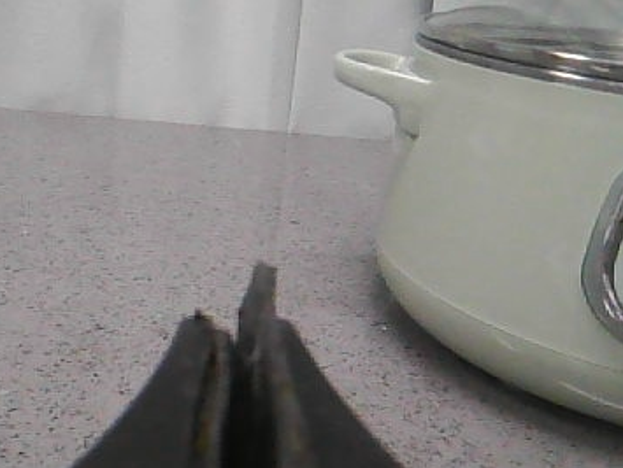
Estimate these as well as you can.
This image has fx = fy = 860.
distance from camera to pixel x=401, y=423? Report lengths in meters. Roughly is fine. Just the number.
0.33

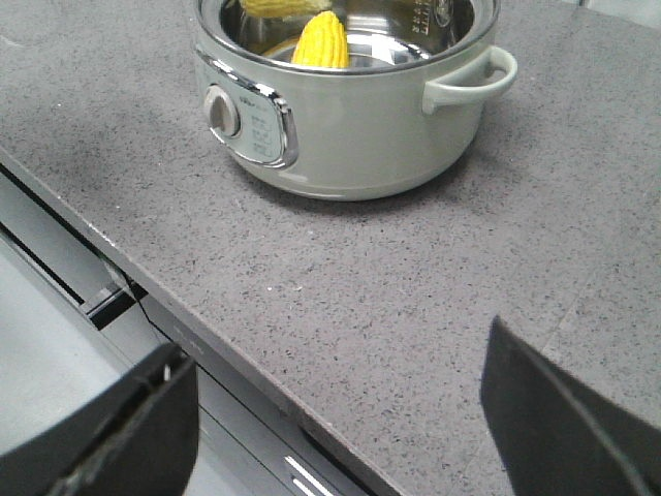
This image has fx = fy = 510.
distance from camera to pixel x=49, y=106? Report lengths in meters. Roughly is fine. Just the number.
0.54

